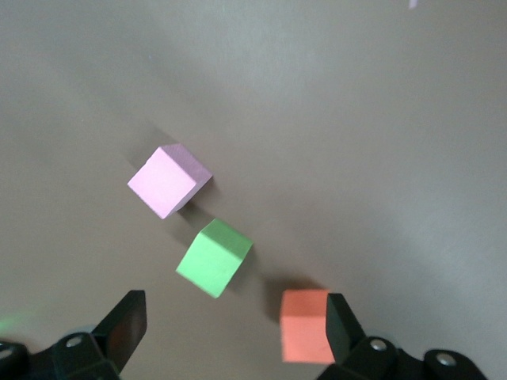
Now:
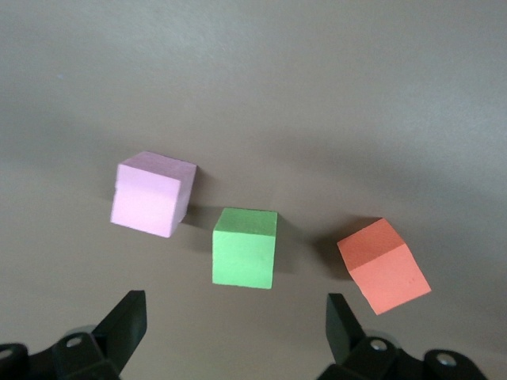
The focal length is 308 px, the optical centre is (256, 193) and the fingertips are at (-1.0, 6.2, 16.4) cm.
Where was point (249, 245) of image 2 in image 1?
[219, 257]
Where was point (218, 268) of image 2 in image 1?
[186, 262]
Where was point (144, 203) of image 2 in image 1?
[160, 184]
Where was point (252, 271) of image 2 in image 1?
[210, 277]
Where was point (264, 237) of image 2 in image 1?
[234, 257]
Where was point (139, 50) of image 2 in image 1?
[218, 72]
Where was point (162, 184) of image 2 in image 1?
[180, 177]
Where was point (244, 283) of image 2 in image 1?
[199, 283]
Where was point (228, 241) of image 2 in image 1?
[205, 245]
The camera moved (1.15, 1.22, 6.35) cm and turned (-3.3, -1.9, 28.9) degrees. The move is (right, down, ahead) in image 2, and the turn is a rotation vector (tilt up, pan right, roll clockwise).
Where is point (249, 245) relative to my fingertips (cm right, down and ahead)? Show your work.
In image 1: (219, 257)
Lens distortion: small
Without the rotation = (219, 257) rotated by (3.3, 1.9, -28.9) degrees = (260, 247)
Parallax in x = 260 - 249 = 11 px
Pixels from centre = 260 - 256 = 4 px
Depth = (focal length * move right - pixels from centre * move ahead) / parallax = (308 * 1.15 - 4 * 6.35) / 11 = (354.2 - 25.4) / 11 = 328.8 / 11 = 29.9 cm
Right of the camera = (x - centre x) * depth / focal length = (249 - 256) * 29.9 / 308 = -0.7 cm
Down from the camera = (y - centre y) * depth / focal length = (245 - 193) * 29.9 / 308 = 5.0 cm
From the fingertips = (right, down, depth) - fingertips = (-0.7, 5.0, 29.9) - (-1.0, 6.2, 16.4) = (0.3, -1.2, 13.5) cm
Between the fingers? no
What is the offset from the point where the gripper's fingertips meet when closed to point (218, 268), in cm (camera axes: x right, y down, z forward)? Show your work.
In image 1: (186, 262)
Lens distortion: small, but the parallax is too slight for a reliable depth
Estimated depth ~ 30.8 cm
Right of the camera = (x - centre x) * depth / focal length = (218 - 256) * 30.8 / 308 = -3.8 cm
Down from the camera = (y - centre y) * depth / focal length = (268 - 193) * 30.8 / 308 = 7.5 cm
From the fingertips = (right, down, depth) - fingertips = (-3.8, 7.5, 30.8) - (-1.0, 6.2, 16.4) = (-2.8, 1.3, 14.4) cm
Between the fingers? no
